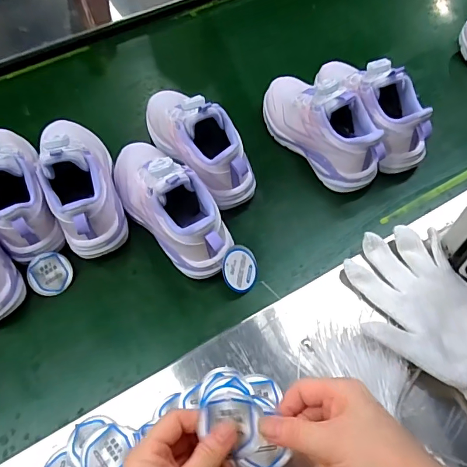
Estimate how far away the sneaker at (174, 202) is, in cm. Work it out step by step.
Opposite edges: (120, 152), (222, 266)
Actual size across the view ~ 17.9 cm
Size in pixels = sqrt((222 - 120)**2 + (266 - 152)**2) = 153 px
Focal length ~ 430 px
Distance = focal length * actual size / size in pixels = 430 * 17.9 / 153 = 50.3 cm
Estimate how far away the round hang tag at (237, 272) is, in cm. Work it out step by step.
Opposite edges: (239, 245), (239, 294)
Actual size across the view ~ 5.6 cm
Size in pixels = 294 - 245 = 49 px
Distance = focal length * actual size / size in pixels = 430 * 5.6 / 49 = 49.1 cm
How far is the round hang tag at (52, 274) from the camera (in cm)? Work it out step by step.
Opposite edges: (26, 274), (73, 274)
Actual size across the view ~ 5.5 cm
Size in pixels = 73 - 26 = 47 px
Distance = focal length * actual size / size in pixels = 430 * 5.5 / 47 = 50.3 cm
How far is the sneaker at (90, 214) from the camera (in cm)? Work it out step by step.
Opposite edges: (57, 120), (106, 254)
Actual size across the view ~ 17.6 cm
Size in pixels = sqrt((106 - 57)**2 + (254 - 120)**2) = 143 px
Distance = focal length * actual size / size in pixels = 430 * 17.6 / 143 = 52.9 cm
